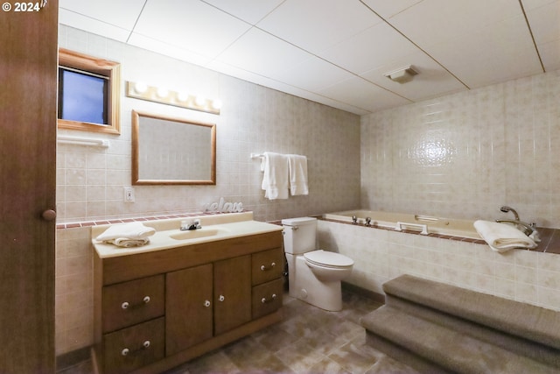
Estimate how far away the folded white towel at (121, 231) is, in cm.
148.0
